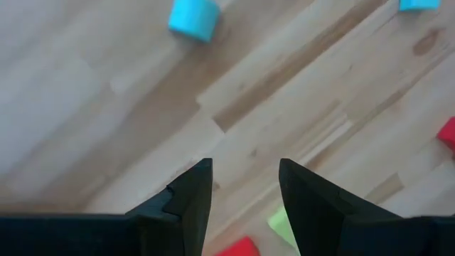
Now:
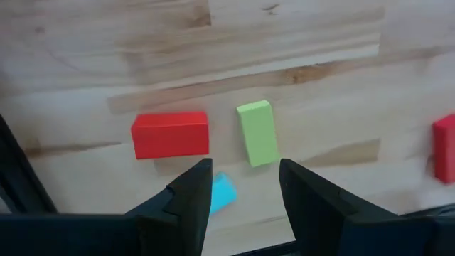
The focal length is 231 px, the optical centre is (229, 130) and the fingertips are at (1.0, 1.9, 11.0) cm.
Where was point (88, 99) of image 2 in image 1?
out of view
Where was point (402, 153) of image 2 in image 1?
[424, 169]
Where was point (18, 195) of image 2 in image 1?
out of view
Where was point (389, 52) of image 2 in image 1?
[360, 119]
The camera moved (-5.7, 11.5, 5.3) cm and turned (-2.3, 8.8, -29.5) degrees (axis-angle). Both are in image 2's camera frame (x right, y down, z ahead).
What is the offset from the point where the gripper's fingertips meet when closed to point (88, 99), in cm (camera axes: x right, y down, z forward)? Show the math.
Same point in image 1: out of view, so can't triangulate
Depth ≈ 19.2 cm
Right of the camera = (x − centre x) × depth ÷ focal length = (88 − 229) × 19.2 ÷ 231 = -11.7 cm
Down from the camera = (y − centre y) × depth ÷ focal length = (99 − 130) × 19.2 ÷ 231 = -2.6 cm
Offset = (right, down, depth) − fingertips = (-11.7, -2.6, 19.2) − (1.0, 1.9, 11.0) = (-12.7, -4.5, 8.2) cm
If I closed now, would that point be between the fingertips? no
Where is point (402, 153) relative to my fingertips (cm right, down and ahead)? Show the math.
Same point in image 1: (424, 169)
Lens distortion: small
With the camera's turn undone = (424, 169) rotated by (2.3, -8.8, 29.5) degrees = (333, 229)
Disparity in y = 229 − 153 = 76 px
Pixels from centre = 229 − 130 = 99 px
Depth = (focal length × move down − pixels from centre × move ahead) ÷ disparity = (231 × 11.5 − 99 × 5.3) ÷ 76 = (2656.5 − 524.7) ÷ 76 = 2131.8 ÷ 76 = 28.1 cm
Right of the camera ≈ 21.3 cm
Down from the camera ≈ 2.8 cm
Offset = (right, down, depth) − fingertips = (21.3, 2.8, 28.1) − (1.0, 1.9, 11.0) = (20.3, 0.9, 17.1) cm
If I closed now, would that point be between the fingertips? no
